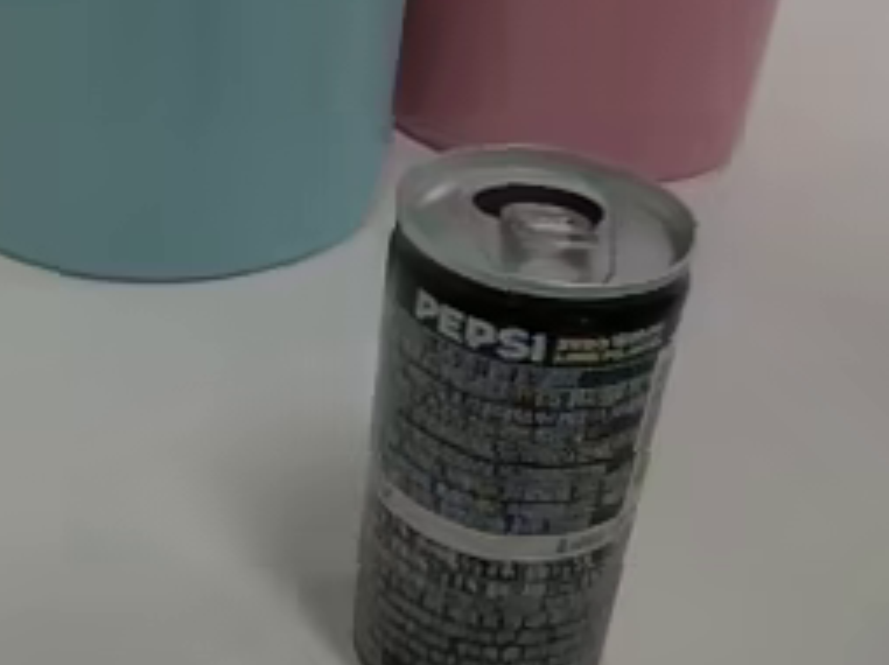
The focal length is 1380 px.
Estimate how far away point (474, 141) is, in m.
0.501
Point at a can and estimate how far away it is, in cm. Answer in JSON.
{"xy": [509, 446], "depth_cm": 23.3}
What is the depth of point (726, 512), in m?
0.340
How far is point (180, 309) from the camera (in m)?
0.399
